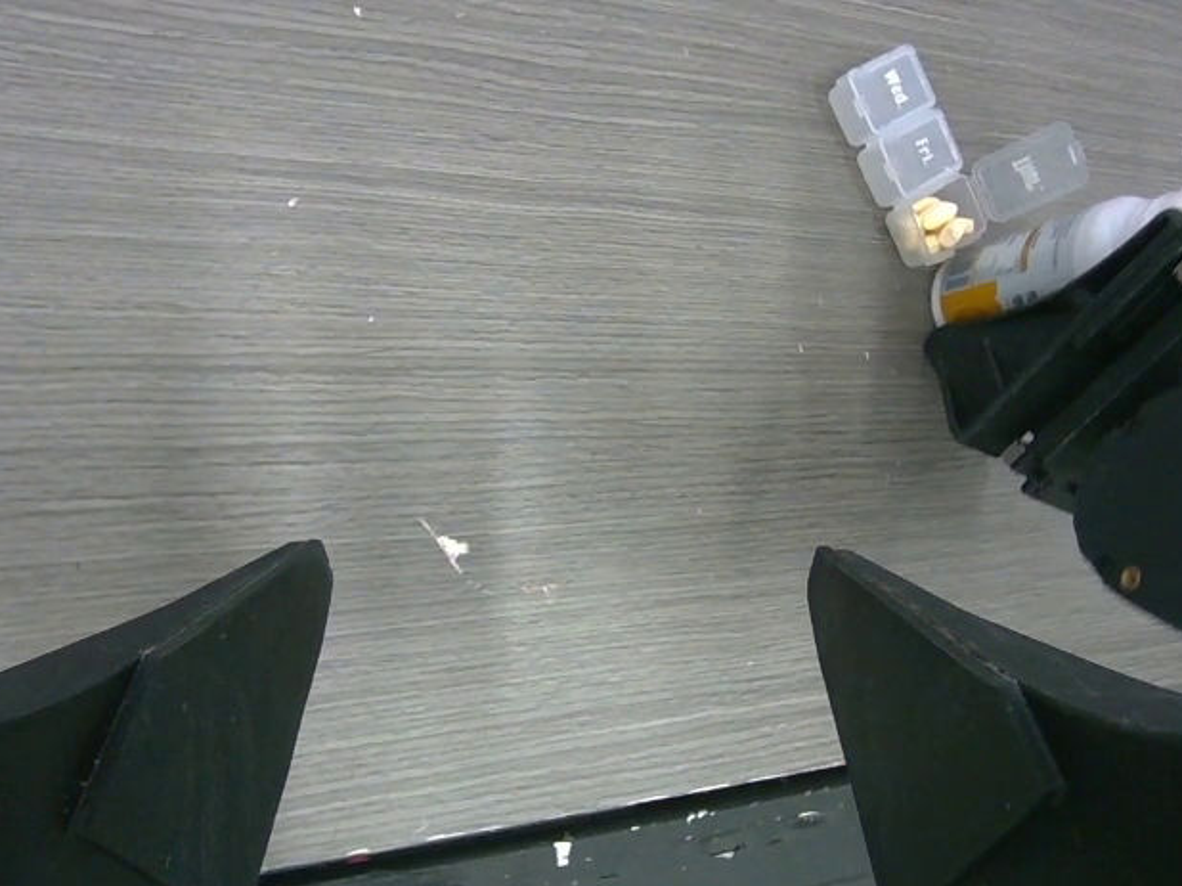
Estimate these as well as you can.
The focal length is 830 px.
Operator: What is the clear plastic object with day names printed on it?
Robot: A pill organizer
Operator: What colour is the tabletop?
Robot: Greyish brown
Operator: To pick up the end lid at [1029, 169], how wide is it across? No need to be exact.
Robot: 28 millimeters
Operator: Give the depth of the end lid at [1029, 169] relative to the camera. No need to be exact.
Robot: 344 millimeters
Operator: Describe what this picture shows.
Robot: A wood-grain table seen from above with a small pill box, one compartment open with pale pills inside, beside a white bottle partly hidden by a black gripper, with two more dark gripper fingers in the foreground.
